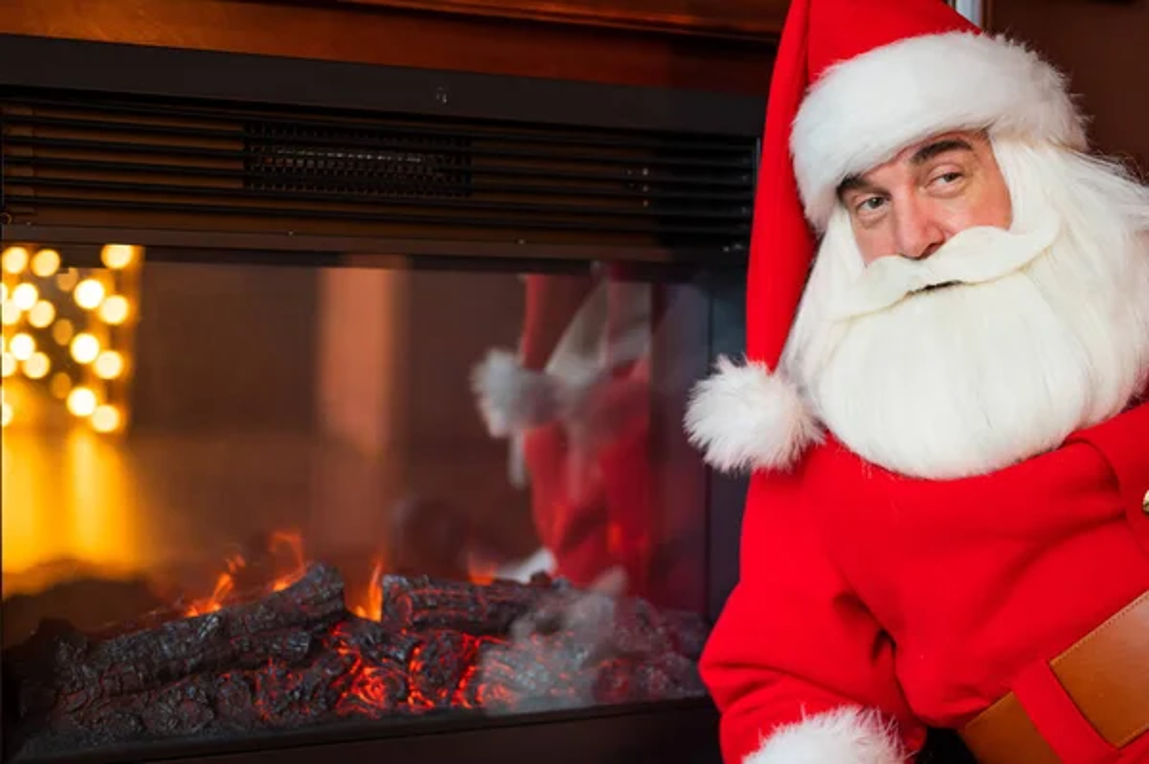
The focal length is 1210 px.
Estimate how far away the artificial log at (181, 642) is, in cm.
145.3
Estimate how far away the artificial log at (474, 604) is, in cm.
156.6
